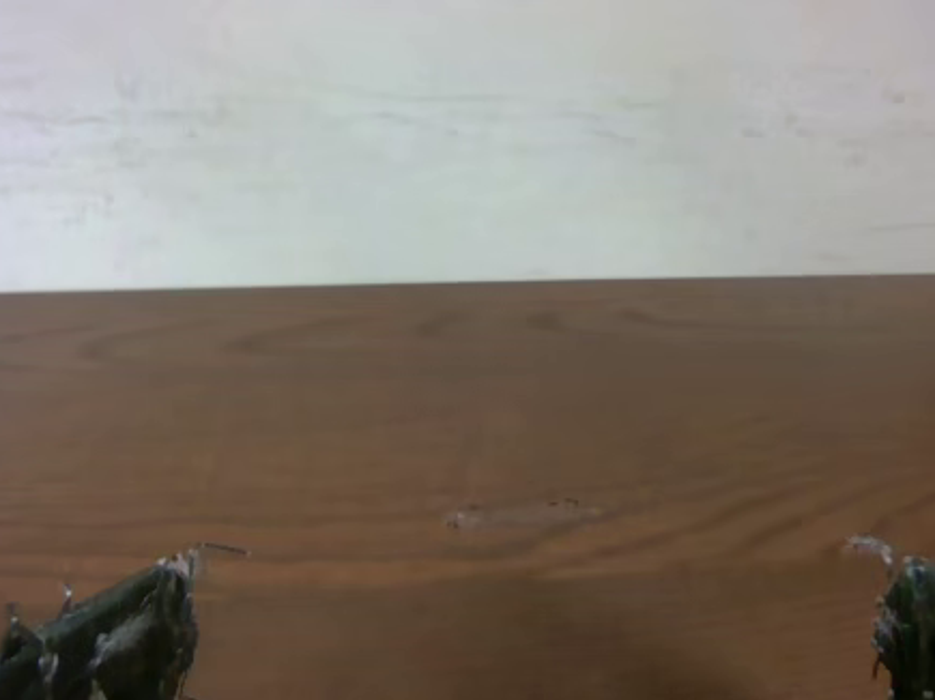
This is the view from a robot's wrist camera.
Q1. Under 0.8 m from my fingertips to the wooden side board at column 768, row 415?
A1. Yes.

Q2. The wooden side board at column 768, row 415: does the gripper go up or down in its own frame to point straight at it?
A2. Down.

